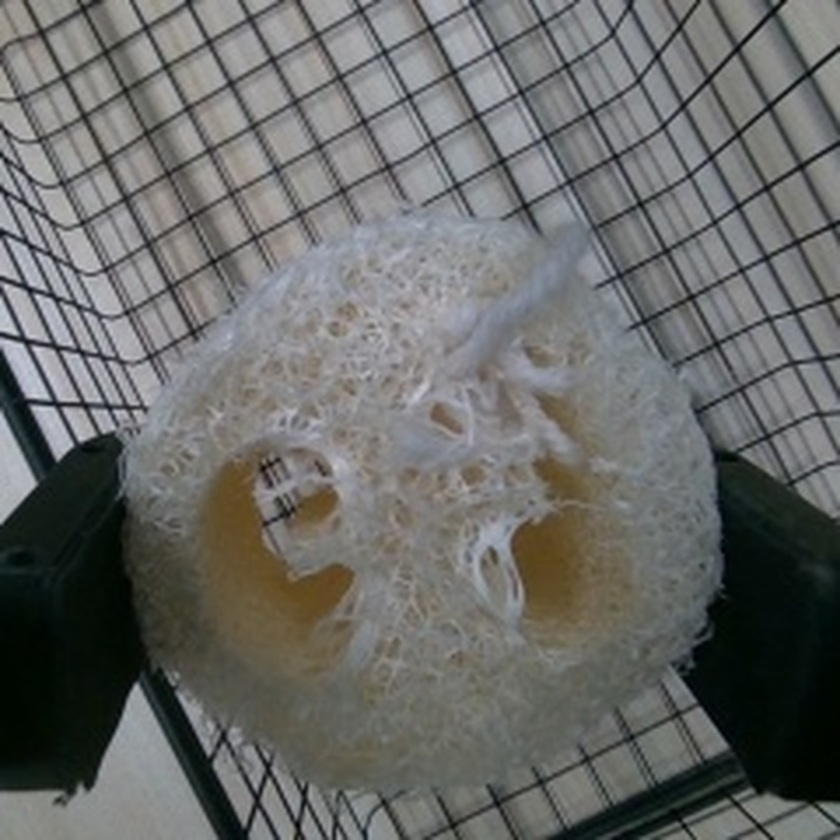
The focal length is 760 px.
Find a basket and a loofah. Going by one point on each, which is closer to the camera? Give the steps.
Basket: at (134, 148), depth ≈ 20.2 cm
Loofah: at (421, 533), depth ≈ 6.7 cm
Depths: 6.7 < 20.2
Closer: loofah
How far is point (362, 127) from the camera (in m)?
0.197
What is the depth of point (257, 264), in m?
0.199
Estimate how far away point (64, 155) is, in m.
0.203
